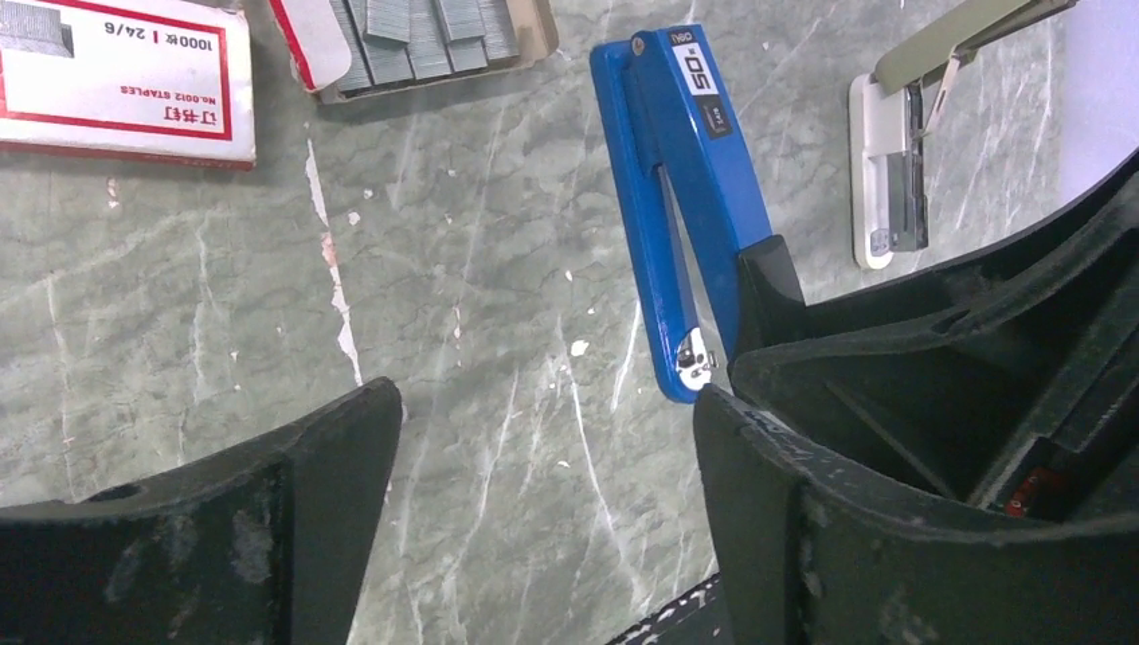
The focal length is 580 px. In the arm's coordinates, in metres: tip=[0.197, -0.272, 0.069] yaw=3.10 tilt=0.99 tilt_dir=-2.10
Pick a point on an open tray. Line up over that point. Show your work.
Open tray: at (543, 30)
Where the gripper would land: (447, 367)
Gap right in the picture ≈ 0.033 m
Gap up in the picture ≈ 0.119 m
Picture right, in the arm's axes = (cos(yaw), sin(yaw)) = (cos(3.10), sin(3.10)) = (-0.999, 0.042)
Picture up, in the arm's axes = (-sin(yaw), cos(yaw)) = (-0.042, -0.999)
Move = gap right × picture right + gap up × picture up = 0.033 × (-0.999, 0.042) + 0.119 × (-0.042, -0.999) = (-0.038, -0.117) m
New position = tip + move = (0.197, -0.272) + (-0.038, -0.117) = (0.159, -0.389) m
Length of the move = √((-0.038)² + (-0.117)²) = 0.123 m
Lined up before moving (within 0.02 m)? 0.123 ≥ 0.02, so no
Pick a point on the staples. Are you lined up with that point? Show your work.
Staples: at (423, 27)
Where the gripper would land: (447, 367)
Gap right in the picture ≈ -0.013 m
Gap up in the picture ≈ 0.108 m
Picture right, in the arm's axes = (cos(yaw), sin(yaw)) = (cos(3.10), sin(3.10)) = (-0.999, 0.042)
Picture up, in the arm's axes = (-sin(yaw), cos(yaw)) = (-0.042, -0.999)
Move = gap right × picture right + gap up × picture up = -0.013 × (-0.999, 0.042) + 0.108 × (-0.042, -0.999) = (0.008, -0.108) m
New position = tip + move = (0.197, -0.272) + (0.008, -0.108) = (0.205, -0.380) m
Length of the move = √(0.008² + (-0.108)²) = 0.108 m
Lined up (within 0.02 m)? 0.108 ≥ 0.02, so no
